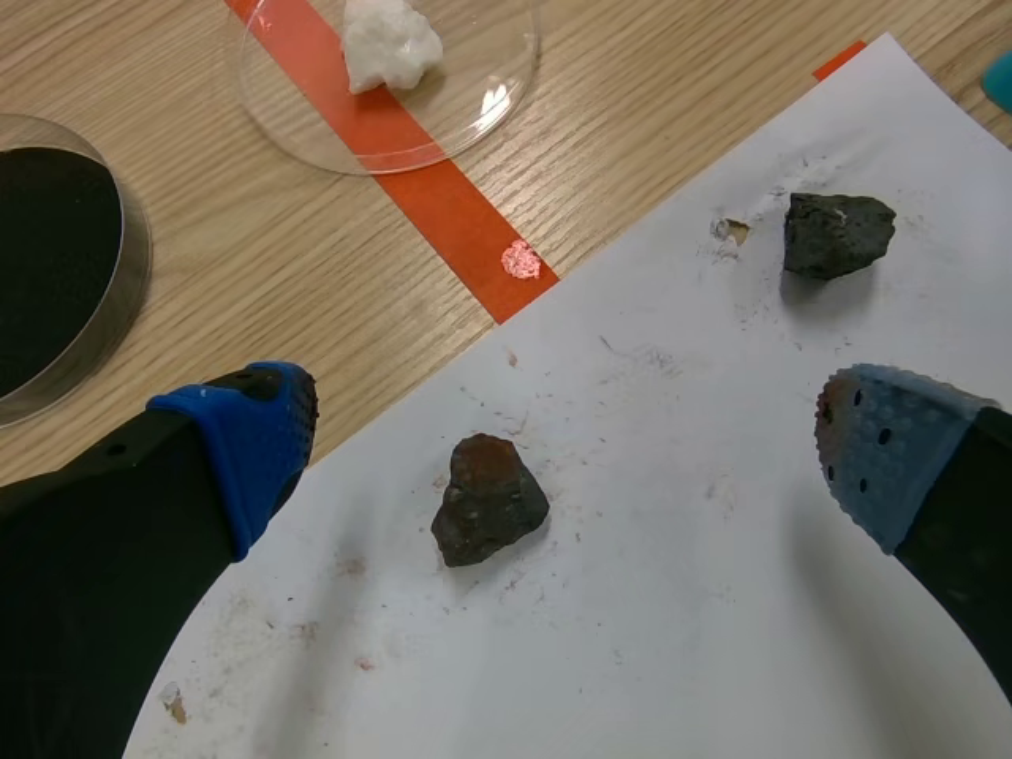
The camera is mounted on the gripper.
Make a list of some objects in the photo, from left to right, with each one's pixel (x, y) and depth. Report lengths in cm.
1. dish of black powder: [60, 215]; 17.3 cm
2. clear petri dish: [76, 255]; 16.8 cm
3. white rock: [169, 694]; 13.7 cm
4. clear petri dish: [285, 64]; 18.7 cm
5. white rock: [389, 43]; 17.1 cm
6. orange tape strip: [462, 226]; 16.8 cm
7. dark gray rock: [492, 500]; 13.0 cm
8. white paper sheet: [696, 585]; 13.8 cm
9. dark gray rock: [826, 237]; 14.2 cm

